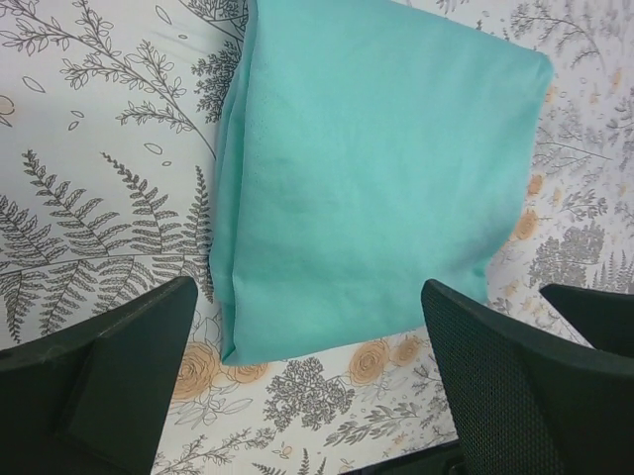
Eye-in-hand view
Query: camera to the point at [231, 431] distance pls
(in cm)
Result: 25.8 cm
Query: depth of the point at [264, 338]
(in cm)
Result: 22.3 cm
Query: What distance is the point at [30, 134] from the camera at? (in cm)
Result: 16.0 cm
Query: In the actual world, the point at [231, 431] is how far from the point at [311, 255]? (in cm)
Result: 13.7 cm
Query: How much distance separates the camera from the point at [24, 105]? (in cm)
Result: 15.7 cm
